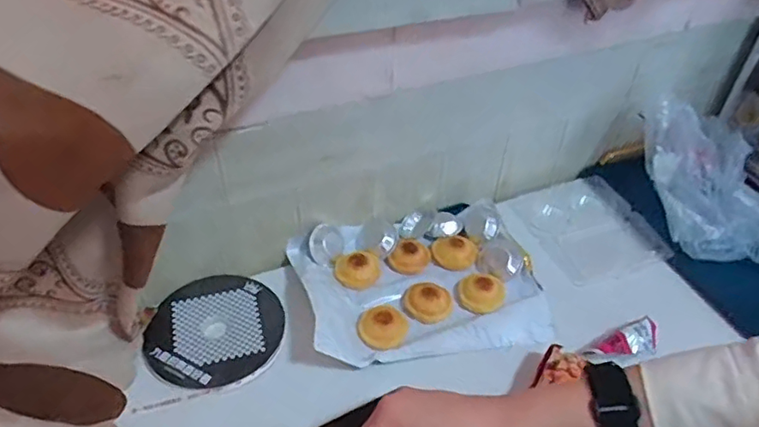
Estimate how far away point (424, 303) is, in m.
0.78
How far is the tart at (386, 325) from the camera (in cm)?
76.4
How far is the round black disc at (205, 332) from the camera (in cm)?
76.3
